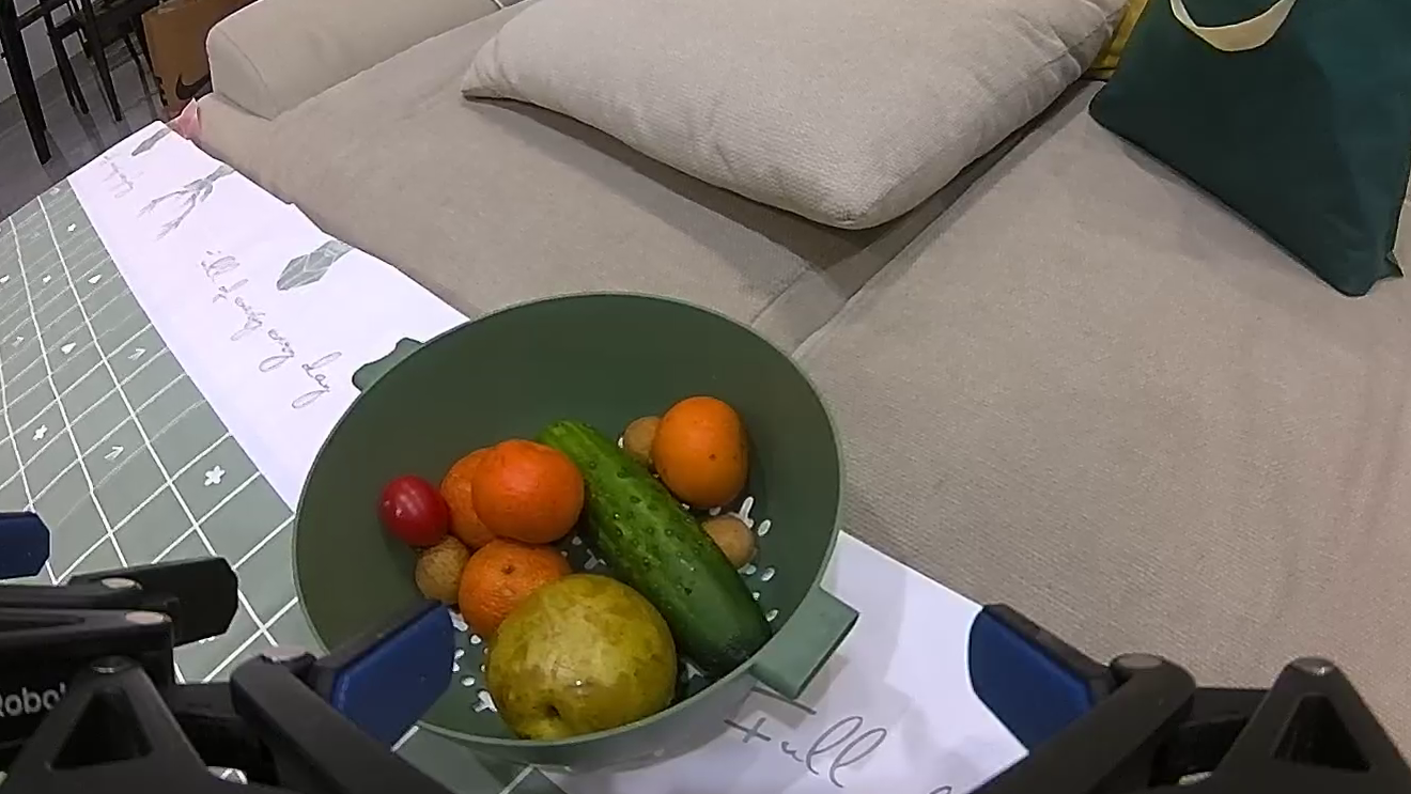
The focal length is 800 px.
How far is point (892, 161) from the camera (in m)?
0.417
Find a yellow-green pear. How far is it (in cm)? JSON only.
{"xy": [583, 656], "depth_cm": 23.1}
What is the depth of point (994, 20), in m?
0.494
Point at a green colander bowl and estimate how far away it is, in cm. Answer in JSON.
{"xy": [577, 341], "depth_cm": 33.3}
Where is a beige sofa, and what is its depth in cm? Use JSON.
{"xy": [1101, 384], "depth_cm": 36.4}
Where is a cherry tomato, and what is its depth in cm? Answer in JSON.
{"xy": [414, 509], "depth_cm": 29.7}
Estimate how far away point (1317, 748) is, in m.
0.067
